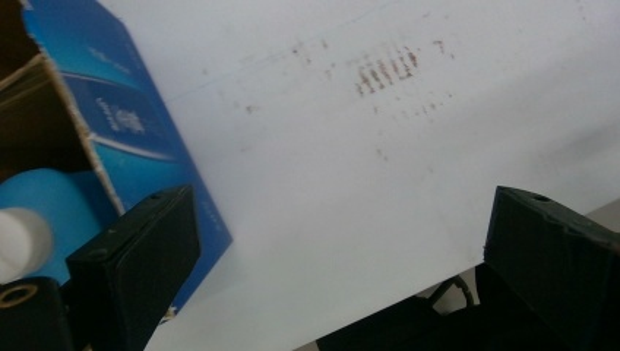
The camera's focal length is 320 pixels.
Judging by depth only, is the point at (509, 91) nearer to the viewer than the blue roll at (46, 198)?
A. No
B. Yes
A
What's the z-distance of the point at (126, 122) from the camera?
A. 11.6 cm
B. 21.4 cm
B
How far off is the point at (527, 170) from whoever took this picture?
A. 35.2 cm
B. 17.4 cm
A
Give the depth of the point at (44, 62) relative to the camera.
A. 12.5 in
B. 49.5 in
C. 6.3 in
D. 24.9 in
C
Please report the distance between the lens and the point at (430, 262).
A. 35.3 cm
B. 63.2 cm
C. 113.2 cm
A
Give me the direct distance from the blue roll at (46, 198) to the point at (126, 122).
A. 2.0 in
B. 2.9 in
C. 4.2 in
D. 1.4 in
B
